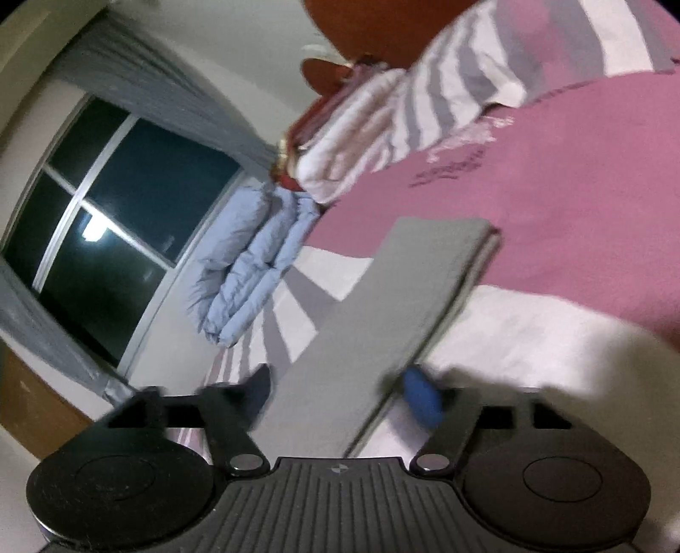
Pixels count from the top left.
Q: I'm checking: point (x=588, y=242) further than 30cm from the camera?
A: no
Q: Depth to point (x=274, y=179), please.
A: Relative to the camera, point (x=274, y=179) sits at a depth of 99.5cm.
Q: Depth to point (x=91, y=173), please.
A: From the lens, point (x=91, y=173) is about 149.5cm away.
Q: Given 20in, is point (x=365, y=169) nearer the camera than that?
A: no
